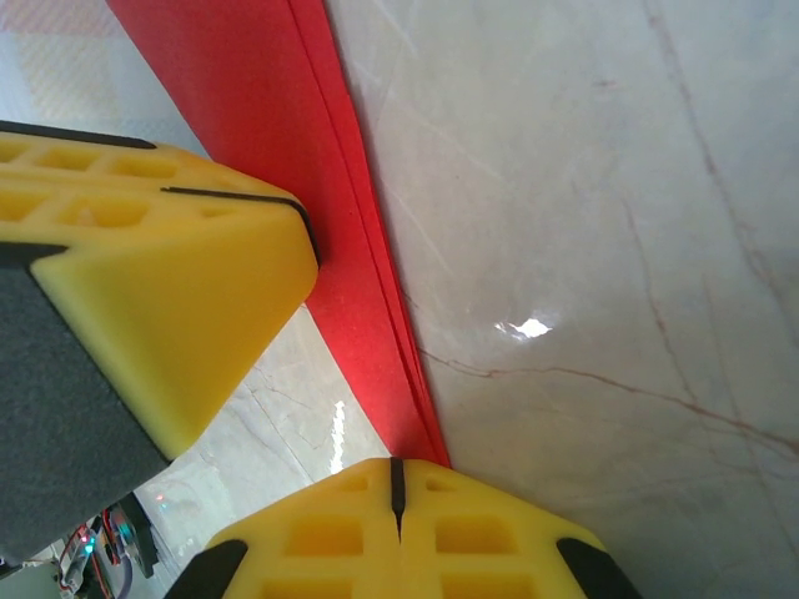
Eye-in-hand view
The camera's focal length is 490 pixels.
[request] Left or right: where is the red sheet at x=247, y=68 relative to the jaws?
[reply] Left, no doubt.
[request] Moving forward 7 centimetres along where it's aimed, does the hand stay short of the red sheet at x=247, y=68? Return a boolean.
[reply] False
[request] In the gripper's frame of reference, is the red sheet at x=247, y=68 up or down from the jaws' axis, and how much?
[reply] That's 7.1 centimetres up, gripper frame.
